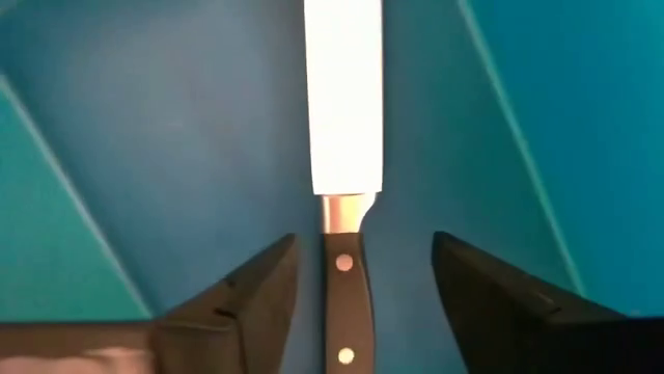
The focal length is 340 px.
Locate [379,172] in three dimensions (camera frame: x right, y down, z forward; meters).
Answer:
(0.014, -0.005, 0.115)

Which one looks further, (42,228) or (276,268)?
(42,228)

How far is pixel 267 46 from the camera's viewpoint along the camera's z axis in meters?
0.125

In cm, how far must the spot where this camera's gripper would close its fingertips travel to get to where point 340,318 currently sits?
3.0

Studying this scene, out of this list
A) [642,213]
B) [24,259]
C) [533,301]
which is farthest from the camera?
[24,259]

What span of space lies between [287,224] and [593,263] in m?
0.122

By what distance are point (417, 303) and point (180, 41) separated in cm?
13.7

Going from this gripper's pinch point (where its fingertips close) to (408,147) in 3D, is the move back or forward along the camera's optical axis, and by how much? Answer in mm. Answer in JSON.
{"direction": "forward", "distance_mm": 21}

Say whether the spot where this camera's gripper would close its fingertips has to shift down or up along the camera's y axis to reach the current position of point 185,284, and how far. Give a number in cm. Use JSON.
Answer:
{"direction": "down", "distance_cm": 2.0}

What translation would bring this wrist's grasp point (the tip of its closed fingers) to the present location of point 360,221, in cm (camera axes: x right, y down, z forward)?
(-0.3, -0.7, 0.6)

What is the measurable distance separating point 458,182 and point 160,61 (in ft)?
0.405

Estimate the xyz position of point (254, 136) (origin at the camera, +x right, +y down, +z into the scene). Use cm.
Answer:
(-3.3, -1.9, 13.0)

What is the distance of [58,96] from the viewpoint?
123 mm

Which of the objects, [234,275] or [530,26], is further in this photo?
[530,26]

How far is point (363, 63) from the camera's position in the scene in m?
0.111

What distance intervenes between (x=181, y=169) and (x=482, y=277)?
0.112 m

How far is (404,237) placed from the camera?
134 mm

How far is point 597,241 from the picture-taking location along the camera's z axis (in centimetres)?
12.6

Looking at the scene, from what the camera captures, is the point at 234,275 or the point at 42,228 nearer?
the point at 234,275

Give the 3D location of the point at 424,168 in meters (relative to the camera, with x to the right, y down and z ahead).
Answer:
(0.034, -0.007, 0.132)

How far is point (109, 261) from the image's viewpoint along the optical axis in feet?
0.424

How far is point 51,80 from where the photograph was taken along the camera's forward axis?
12.2cm

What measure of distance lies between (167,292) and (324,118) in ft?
0.306

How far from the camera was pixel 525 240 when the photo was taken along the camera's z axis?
0.139 meters

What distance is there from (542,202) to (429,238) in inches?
1.97

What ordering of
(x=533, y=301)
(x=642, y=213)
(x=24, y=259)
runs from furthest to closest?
(x=24, y=259) → (x=642, y=213) → (x=533, y=301)

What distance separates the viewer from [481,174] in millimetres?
136
